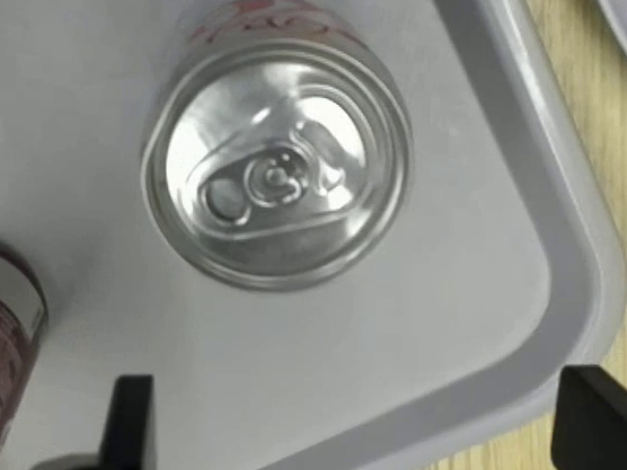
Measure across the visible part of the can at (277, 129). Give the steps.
True size: about 5.2 cm
Edges: (161, 92), (409, 171)
Size in pixels = sqrt((409 - 161)^2 + (171 - 92)^2) = 260 px
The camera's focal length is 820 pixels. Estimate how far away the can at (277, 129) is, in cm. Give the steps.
Depth = focal length * true size / size in pixels = 820 * 5.2 / 260 = 16.4 cm
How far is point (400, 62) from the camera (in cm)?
25.5
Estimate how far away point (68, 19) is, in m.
0.251
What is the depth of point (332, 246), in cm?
17.4
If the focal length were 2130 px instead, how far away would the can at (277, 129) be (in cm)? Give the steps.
Depth = focal length * true size / size in pixels = 2130 * 5.2 / 260 = 42.6 cm
